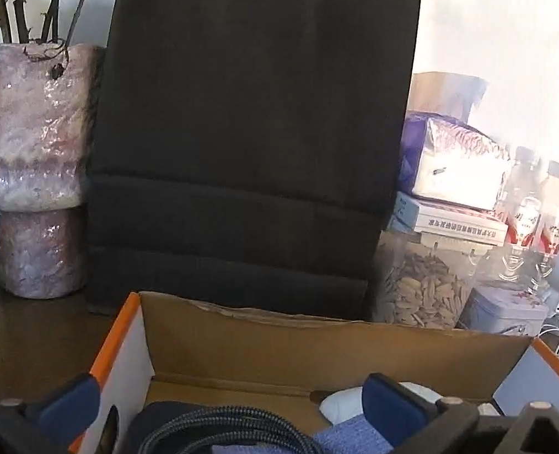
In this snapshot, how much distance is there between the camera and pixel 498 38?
433 millimetres

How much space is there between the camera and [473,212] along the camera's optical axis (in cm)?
34.1

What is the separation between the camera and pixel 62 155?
31.2 centimetres

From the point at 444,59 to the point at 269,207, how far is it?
29.1 cm

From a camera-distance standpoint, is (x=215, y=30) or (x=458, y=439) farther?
(x=215, y=30)

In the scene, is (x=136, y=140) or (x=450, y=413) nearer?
(x=450, y=413)

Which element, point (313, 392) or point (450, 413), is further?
point (313, 392)

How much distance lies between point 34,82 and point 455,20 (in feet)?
1.49

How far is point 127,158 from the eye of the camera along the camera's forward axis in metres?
0.32

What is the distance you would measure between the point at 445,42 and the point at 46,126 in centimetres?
43.4

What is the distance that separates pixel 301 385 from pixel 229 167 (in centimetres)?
18.2

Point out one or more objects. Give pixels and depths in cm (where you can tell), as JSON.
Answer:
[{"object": "black paper bag", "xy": [252, 145], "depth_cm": 33.1}, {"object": "braided cable", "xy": [230, 437]}, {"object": "open cardboard box", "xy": [345, 349], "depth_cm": 27.9}]

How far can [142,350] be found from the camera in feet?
0.82

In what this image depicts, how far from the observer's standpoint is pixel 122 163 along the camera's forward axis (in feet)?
1.06

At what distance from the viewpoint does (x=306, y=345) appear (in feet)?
0.90

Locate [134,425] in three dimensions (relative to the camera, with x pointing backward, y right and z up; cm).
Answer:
(-20.1, -8.0, -11.1)

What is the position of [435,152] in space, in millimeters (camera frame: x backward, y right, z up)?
(-322, 130, 63)

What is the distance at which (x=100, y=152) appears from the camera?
0.32m
